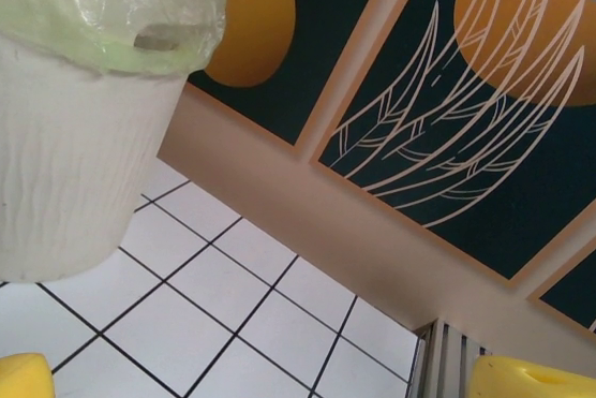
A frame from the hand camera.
How far is the bin at pixel (35, 141) from my fingertips?
27.6 centimeters
